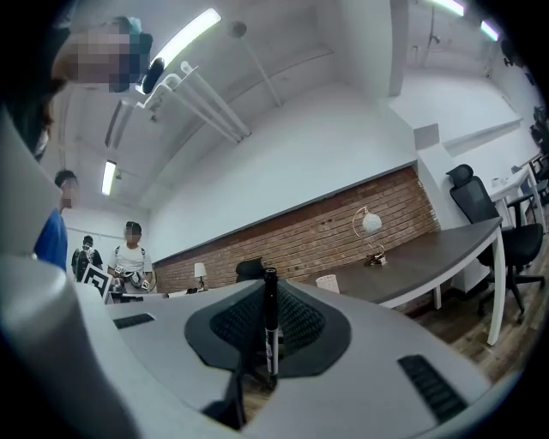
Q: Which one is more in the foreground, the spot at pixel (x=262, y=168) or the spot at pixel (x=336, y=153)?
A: spot at pixel (x=336, y=153)
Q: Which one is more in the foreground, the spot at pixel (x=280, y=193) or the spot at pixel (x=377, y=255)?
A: spot at pixel (x=377, y=255)
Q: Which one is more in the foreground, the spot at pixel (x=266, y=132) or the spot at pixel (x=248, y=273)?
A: spot at pixel (x=248, y=273)
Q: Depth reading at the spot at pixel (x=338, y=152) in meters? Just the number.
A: 1.18
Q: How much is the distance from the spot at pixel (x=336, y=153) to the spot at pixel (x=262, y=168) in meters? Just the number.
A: 0.88
